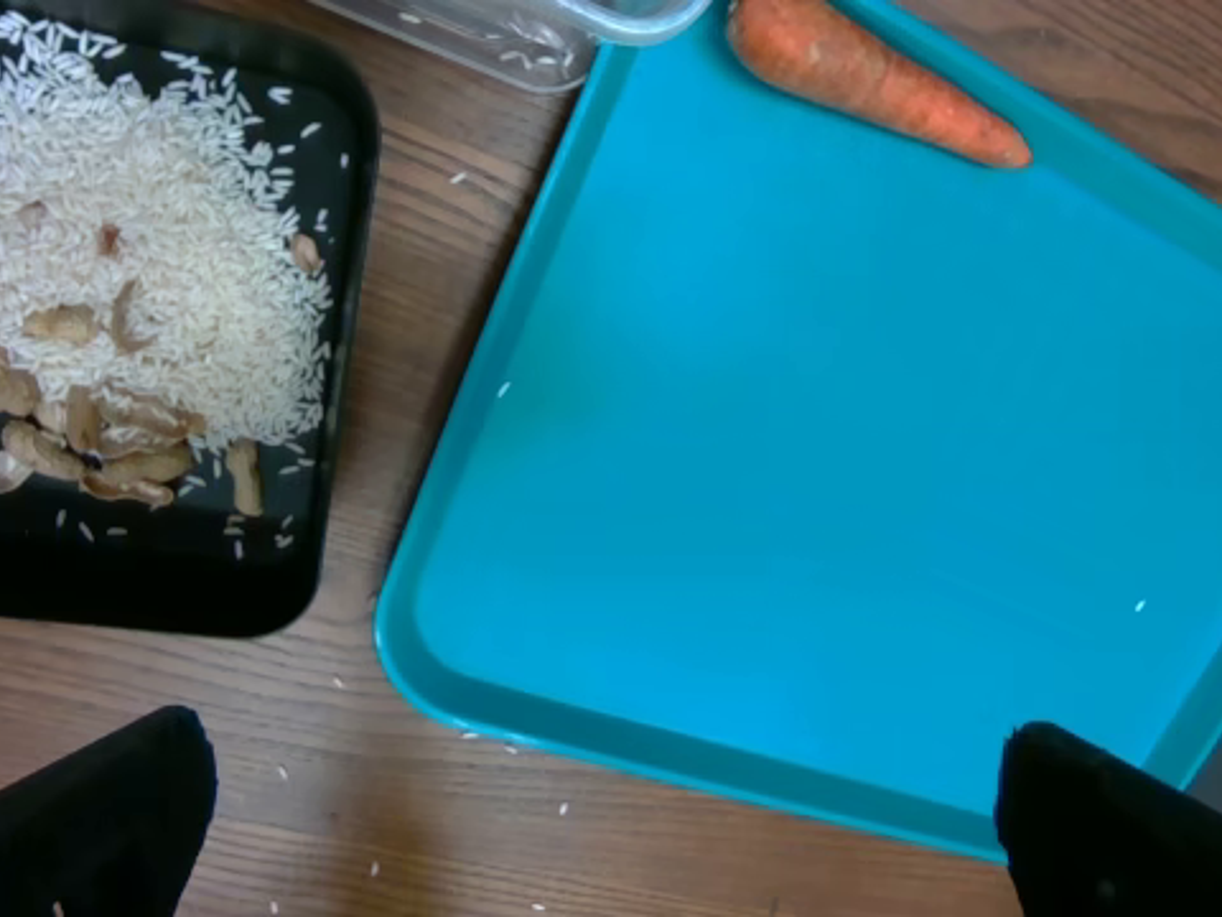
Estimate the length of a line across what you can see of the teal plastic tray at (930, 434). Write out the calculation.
Physical size ≈ 30.3 cm
Edge pixels: (773, 803), (1064, 113)
Size in the image = √((1064 − 773)² + (803 − 113)²) = 749 px
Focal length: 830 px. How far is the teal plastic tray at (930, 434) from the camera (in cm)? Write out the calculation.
Depth = focal length × physical size ÷ size in the image = 830 × 30.3 ÷ 749 = 33.6 cm
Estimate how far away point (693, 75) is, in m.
0.279
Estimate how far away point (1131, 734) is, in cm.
41.6
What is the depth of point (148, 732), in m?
0.084
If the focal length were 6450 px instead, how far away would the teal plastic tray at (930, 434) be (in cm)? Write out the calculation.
Depth = focal length × physical size ÷ size in the image = 6450 × 30.3 ÷ 749 = 260.9 cm
